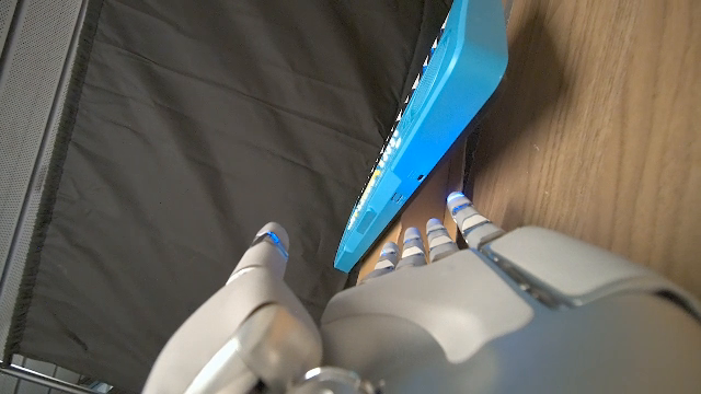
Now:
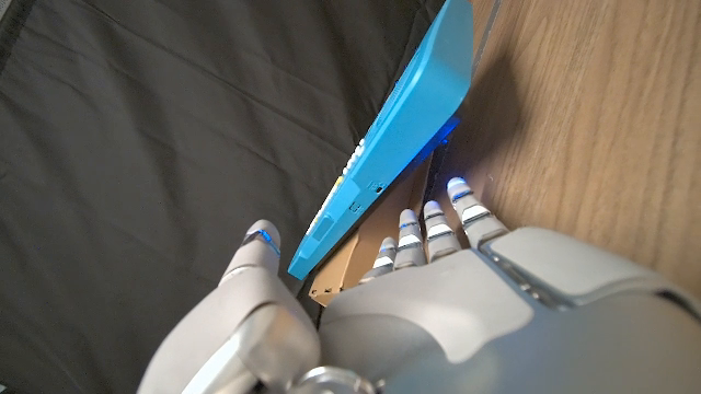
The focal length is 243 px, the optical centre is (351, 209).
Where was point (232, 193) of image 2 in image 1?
[272, 200]
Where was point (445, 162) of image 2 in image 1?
[481, 140]
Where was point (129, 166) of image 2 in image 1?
[182, 190]
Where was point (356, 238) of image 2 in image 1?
[399, 227]
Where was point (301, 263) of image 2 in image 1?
[347, 256]
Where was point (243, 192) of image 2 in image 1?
[282, 197]
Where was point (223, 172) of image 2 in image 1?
[262, 182]
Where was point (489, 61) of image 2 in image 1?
[518, 25]
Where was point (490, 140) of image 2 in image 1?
[530, 109]
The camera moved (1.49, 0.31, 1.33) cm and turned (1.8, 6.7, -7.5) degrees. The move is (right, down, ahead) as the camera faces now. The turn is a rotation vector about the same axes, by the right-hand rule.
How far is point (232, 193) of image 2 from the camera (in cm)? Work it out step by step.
Match in image 1: (272, 200)
Lens distortion: small
With the camera's turn undone = (272, 200) rotated by (-1.8, -6.7, 7.5) degrees = (241, 195)
Shift in x = 241 - 232 = 9 px, too small to triangulate
Estimated depth ≈ 57.2 cm
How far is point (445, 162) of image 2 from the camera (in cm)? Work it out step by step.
Match in image 1: (481, 140)
Lens distortion: small
With the camera's turn undone = (481, 140) rotated by (-1.8, -6.7, 7.5) degrees = (453, 166)
Shift in x = 453 - 445 = 8 px, too small to triangulate
Estimated depth ≈ 29.3 cm
